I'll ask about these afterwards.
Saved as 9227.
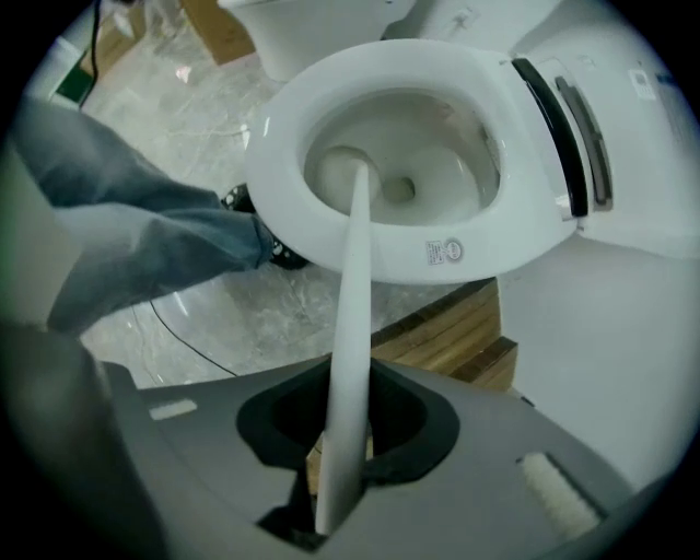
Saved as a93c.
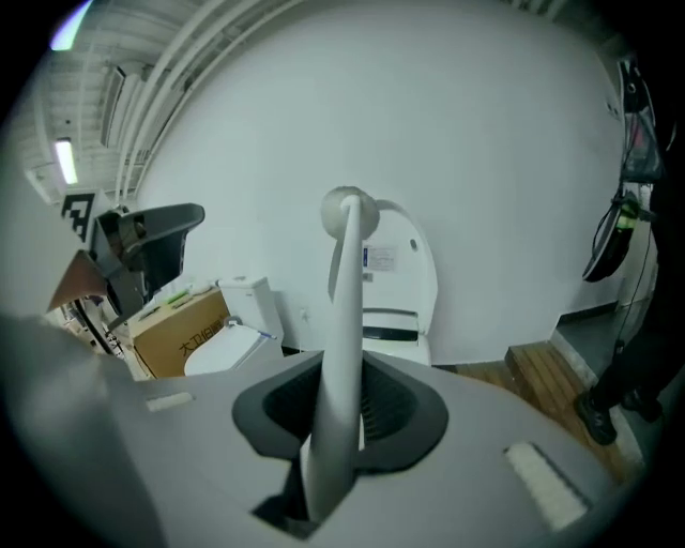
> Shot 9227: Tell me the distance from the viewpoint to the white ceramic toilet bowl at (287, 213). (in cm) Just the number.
14.4
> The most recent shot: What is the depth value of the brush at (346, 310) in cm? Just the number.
10.9
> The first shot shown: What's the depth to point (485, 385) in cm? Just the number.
57.0
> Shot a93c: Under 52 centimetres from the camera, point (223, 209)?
No.
